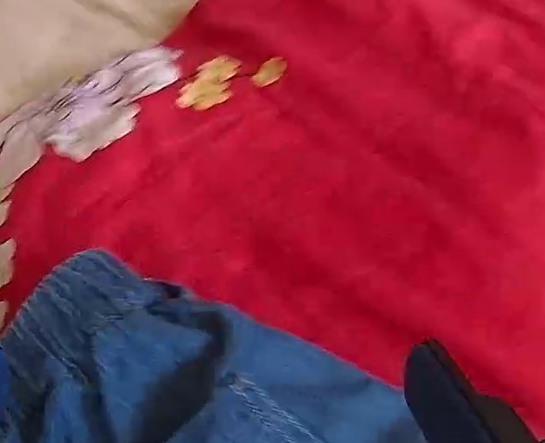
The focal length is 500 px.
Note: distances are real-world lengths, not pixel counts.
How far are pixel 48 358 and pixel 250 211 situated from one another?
117mm

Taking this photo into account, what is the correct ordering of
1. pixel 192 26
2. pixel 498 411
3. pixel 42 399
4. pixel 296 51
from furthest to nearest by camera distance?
pixel 192 26 → pixel 296 51 → pixel 42 399 → pixel 498 411

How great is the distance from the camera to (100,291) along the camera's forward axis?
0.512 feet

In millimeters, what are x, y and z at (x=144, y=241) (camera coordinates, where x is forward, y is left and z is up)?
(224, 59, -9)

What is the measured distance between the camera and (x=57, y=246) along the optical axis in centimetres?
22.5

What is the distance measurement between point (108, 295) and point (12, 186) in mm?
138

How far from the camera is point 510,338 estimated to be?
0.183 metres

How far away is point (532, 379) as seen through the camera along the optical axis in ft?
0.565

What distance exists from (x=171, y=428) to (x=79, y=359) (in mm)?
37

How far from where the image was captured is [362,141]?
24.6cm

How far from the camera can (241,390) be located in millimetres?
143

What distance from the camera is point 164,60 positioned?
30.1cm

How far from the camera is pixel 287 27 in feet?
0.955

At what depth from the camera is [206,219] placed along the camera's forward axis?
0.231 m

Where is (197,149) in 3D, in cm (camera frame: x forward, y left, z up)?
(25.5, 3.9, 3.7)

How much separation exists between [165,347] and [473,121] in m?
0.187

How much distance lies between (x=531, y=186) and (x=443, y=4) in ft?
0.459

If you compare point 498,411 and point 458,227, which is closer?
point 498,411

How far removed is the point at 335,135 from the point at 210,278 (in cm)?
9.8

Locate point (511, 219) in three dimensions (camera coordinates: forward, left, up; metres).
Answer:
(0.211, -0.110, 0.001)

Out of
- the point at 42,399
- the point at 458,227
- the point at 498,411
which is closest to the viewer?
the point at 498,411

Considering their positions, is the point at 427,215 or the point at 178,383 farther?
the point at 427,215

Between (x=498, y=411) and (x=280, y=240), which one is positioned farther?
(x=280, y=240)
